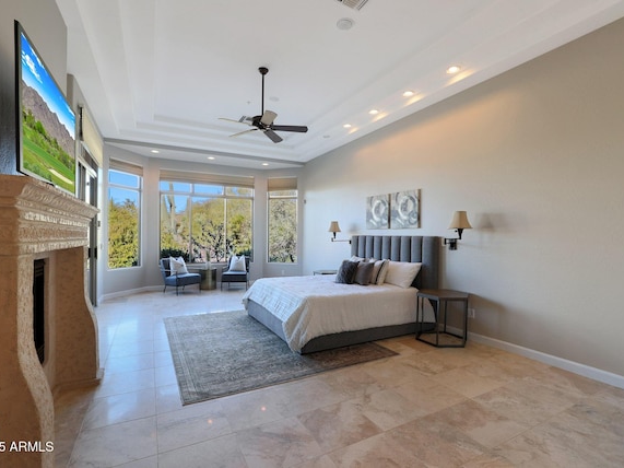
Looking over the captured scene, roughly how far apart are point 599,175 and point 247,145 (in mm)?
6023

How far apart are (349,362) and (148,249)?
19.7 ft

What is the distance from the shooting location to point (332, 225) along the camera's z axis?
21.8 ft

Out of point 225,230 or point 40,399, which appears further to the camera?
point 225,230

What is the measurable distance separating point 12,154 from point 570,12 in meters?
4.48

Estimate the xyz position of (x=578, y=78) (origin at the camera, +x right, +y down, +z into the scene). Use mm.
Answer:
(2614, -1526, 3086)

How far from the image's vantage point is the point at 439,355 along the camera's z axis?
358cm

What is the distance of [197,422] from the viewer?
2345mm

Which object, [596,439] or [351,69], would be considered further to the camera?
[351,69]

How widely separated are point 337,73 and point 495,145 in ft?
7.22

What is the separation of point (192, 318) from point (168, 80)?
3468 millimetres

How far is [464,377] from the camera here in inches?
119

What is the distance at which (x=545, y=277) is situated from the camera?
334 cm

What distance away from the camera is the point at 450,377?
3.02m

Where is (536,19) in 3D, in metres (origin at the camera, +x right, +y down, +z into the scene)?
(2.06, -1.98, 2.91)

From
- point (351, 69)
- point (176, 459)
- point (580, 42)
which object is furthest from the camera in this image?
point (351, 69)

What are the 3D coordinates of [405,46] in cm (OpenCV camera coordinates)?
(105, -209, 360)

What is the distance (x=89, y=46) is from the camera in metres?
3.42

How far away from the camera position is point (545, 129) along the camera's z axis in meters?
3.35

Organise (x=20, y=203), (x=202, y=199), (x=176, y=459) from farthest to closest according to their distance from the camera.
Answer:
1. (x=202, y=199)
2. (x=176, y=459)
3. (x=20, y=203)

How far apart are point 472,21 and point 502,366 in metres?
3.42

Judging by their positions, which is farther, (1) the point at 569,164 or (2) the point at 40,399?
(1) the point at 569,164

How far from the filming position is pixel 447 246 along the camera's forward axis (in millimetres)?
4448
